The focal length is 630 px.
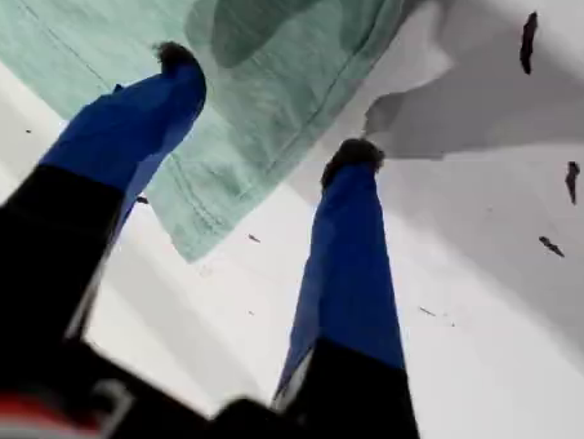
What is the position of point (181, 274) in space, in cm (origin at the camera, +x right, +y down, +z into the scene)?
(-3.9, 1.9, 22.7)

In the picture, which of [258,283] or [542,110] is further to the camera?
[258,283]

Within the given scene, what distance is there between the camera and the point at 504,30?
121mm

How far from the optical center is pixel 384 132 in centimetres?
14.8

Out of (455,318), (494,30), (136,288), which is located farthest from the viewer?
(136,288)

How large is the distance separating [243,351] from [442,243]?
0.10 meters

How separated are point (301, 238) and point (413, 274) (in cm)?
3.6

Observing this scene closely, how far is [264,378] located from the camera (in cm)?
23.6

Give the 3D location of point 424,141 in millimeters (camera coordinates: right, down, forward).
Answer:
(31, -18, 144)

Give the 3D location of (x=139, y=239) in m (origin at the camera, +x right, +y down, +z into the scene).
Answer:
(-0.054, 0.007, 0.228)

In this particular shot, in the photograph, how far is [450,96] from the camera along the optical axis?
0.14m

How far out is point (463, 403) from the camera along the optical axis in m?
0.19

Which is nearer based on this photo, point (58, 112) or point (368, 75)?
point (368, 75)

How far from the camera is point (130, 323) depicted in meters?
0.26

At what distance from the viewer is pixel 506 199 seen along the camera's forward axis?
0.14 m

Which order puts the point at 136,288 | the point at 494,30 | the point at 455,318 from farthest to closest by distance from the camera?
the point at 136,288 > the point at 455,318 > the point at 494,30

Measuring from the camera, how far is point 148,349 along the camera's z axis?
267mm

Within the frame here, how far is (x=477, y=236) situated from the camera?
0.15 meters

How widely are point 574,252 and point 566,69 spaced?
44 millimetres

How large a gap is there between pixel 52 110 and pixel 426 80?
13.4cm
